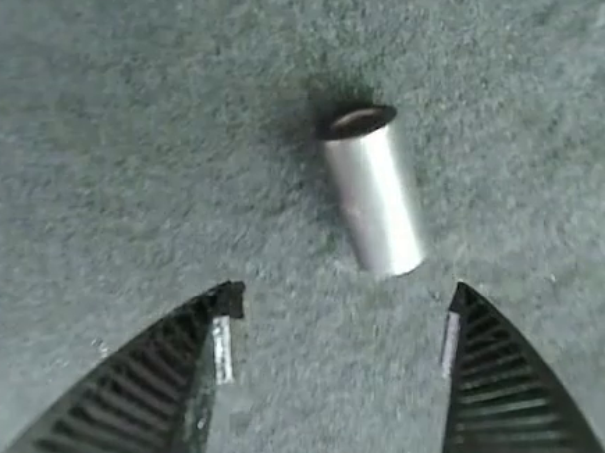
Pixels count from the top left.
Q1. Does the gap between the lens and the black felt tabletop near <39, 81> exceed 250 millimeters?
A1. No

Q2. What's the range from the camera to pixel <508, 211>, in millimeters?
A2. 186

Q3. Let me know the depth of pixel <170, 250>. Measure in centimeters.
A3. 18.4

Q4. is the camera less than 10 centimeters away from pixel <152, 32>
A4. No

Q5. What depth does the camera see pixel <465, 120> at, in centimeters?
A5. 17.2

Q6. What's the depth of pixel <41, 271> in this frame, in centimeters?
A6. 18.1

